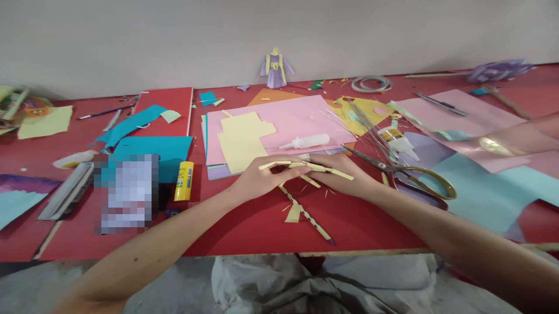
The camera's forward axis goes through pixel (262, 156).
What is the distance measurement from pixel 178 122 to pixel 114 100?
0.970 feet

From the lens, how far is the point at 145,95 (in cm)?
41.0

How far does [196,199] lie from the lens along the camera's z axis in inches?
10.24

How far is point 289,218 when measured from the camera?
0.735 ft

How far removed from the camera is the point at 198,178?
0.281 meters

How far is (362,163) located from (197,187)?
339mm

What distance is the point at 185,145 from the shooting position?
32.0 centimetres

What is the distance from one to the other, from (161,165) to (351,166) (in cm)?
35.6

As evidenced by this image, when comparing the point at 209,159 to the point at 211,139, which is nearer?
the point at 209,159

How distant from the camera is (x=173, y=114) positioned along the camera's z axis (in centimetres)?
36.6

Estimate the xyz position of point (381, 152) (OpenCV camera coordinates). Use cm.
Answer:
(25.0, -1.0, 28.7)

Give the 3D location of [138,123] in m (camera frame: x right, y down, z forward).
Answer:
(-0.317, -0.111, 0.351)

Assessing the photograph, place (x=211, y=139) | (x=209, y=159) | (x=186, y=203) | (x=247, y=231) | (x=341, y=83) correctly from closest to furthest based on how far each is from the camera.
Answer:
1. (x=247, y=231)
2. (x=186, y=203)
3. (x=209, y=159)
4. (x=211, y=139)
5. (x=341, y=83)

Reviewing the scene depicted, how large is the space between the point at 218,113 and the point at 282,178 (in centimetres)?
30.1

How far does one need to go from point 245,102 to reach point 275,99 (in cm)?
8.5

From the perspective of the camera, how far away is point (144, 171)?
268 mm

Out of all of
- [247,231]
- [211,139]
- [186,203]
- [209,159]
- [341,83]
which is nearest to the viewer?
[247,231]

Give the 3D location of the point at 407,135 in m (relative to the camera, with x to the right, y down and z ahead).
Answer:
(0.325, -0.062, 0.307)

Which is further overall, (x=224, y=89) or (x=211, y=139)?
(x=224, y=89)

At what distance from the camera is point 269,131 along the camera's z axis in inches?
12.64

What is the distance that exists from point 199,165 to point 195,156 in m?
0.034

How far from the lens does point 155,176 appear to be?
262 mm

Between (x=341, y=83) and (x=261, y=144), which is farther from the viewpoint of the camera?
(x=341, y=83)
